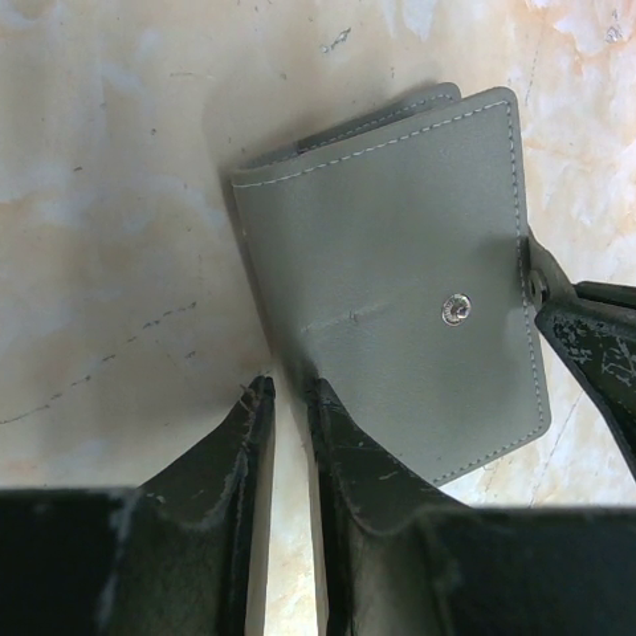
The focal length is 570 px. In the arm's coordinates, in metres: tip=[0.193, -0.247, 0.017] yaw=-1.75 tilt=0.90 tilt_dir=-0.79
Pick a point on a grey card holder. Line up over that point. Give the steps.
Grey card holder: at (383, 206)
Where the gripper would land: (288, 392)
Gap right in the image ≈ 0.017 m
Gap up in the image ≈ 0.048 m
Image right, in the arm's axes = (cos(yaw), sin(yaw)) = (cos(-1.75), sin(-1.75)) = (-0.178, -0.984)
Image up, in the arm's axes = (-sin(yaw), cos(yaw)) = (0.984, -0.178)
Move = gap right × image right + gap up × image up = 0.017 × (-0.178, -0.984) + 0.048 × (0.984, -0.178) = (0.044, -0.025) m
Goal = tip + move = (0.193, -0.247) + (0.044, -0.025) = (0.237, -0.272) m
Distance to move = √(0.044² + (-0.025)²) = 0.051 m
Lined up before the move (within 0.02 m)? 0.051 ≥ 0.02, so no
